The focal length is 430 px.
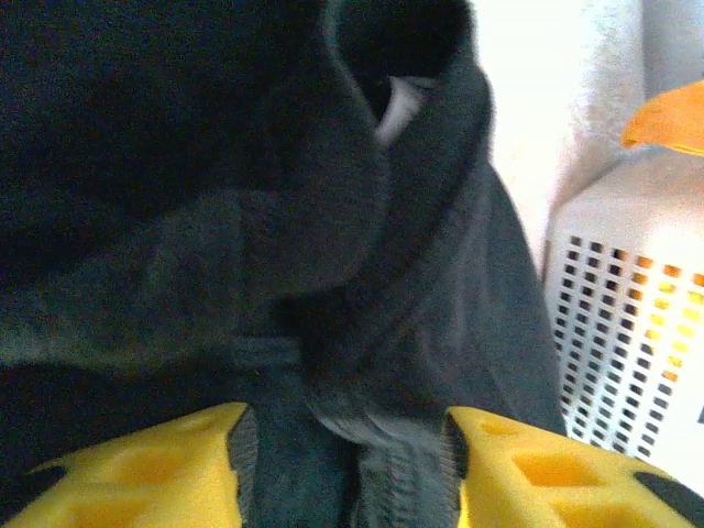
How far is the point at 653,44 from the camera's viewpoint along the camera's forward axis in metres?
0.369

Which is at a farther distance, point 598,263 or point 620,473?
point 598,263

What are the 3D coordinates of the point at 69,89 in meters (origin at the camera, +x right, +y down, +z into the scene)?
(-0.050, -0.032, 0.078)

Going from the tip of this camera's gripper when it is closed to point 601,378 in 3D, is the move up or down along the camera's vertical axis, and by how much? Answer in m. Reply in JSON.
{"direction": "down", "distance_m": 0.040}

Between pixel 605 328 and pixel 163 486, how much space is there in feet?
0.953

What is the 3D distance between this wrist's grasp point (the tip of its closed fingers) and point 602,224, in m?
0.239

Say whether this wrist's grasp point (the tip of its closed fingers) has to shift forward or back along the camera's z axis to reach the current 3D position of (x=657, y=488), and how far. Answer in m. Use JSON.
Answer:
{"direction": "back", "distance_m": 0.034}

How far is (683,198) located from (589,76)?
0.340 ft

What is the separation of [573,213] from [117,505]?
0.294 metres

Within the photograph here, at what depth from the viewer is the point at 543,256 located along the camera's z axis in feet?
1.008

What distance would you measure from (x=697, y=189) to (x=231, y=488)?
273 mm

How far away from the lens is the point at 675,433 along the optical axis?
0.249 m

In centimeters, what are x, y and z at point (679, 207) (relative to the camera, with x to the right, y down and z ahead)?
(17.9, -3.2, 22.8)

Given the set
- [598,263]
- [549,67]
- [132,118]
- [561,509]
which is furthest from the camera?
[598,263]

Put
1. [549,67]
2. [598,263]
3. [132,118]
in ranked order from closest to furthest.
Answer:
[132,118]
[549,67]
[598,263]

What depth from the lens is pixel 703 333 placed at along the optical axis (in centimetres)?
22.2

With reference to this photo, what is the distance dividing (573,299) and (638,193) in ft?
0.253

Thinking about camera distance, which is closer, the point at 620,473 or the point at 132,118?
the point at 620,473

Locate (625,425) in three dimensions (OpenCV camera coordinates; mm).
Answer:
(184, 103, 281)

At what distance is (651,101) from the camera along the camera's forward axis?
0.258 metres

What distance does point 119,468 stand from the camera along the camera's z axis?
67mm

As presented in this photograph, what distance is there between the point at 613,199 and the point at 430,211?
228 millimetres

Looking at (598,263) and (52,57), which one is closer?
(52,57)

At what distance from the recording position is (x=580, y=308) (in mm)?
287

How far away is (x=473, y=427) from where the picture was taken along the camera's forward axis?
7.8 cm

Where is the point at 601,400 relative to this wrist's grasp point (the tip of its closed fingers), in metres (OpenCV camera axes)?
(0.174, 0.057, 0.199)

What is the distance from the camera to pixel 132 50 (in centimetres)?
8.4
